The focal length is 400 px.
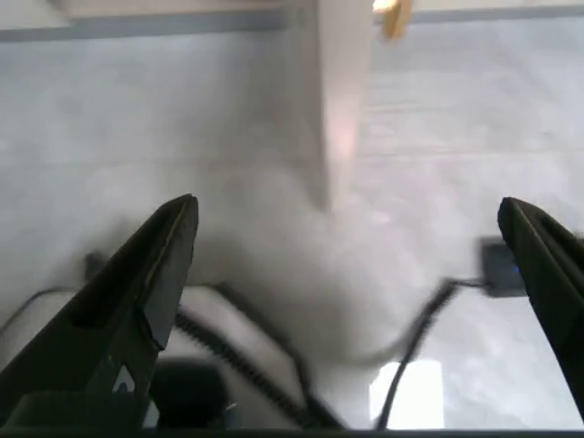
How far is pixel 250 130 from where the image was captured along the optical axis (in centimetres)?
77.2

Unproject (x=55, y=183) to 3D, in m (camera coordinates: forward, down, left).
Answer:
(0.809, -0.070, 0.457)

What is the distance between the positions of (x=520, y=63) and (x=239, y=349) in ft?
2.336

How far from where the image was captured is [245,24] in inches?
30.29

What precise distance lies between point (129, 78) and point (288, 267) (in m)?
0.499

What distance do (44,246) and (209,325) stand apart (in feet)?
1.574

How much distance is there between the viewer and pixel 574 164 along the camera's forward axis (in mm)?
682

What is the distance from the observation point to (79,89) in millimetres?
836

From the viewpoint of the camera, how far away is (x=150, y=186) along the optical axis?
0.781 metres

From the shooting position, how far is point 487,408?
638 mm

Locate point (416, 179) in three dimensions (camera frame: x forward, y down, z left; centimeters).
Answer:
(71.5, -7.2, -22.9)

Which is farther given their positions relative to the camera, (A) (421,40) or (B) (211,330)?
(A) (421,40)

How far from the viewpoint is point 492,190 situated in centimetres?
69.4

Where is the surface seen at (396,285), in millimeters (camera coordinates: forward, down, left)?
(690, 117, -184)

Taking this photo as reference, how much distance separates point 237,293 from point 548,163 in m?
0.609

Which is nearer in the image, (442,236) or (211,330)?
(211,330)

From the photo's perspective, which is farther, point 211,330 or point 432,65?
point 432,65

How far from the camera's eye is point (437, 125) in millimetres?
726

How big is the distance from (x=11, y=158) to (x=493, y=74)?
0.953m

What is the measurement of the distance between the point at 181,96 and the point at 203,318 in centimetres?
48.9

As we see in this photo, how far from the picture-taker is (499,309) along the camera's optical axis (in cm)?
66.0
